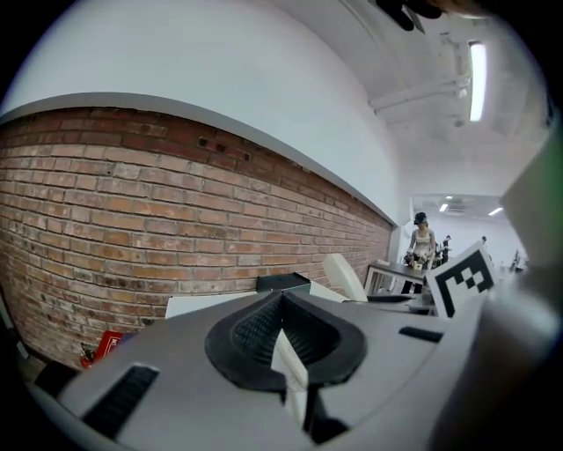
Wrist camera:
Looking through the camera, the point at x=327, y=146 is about 68 cm away.
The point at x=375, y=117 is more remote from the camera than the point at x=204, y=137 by 84 cm.
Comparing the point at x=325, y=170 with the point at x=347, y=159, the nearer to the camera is the point at x=325, y=170.
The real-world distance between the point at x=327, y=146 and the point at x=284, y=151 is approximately 29 cm.
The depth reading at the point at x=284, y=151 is 57 cm.
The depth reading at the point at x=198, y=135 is 43 cm.
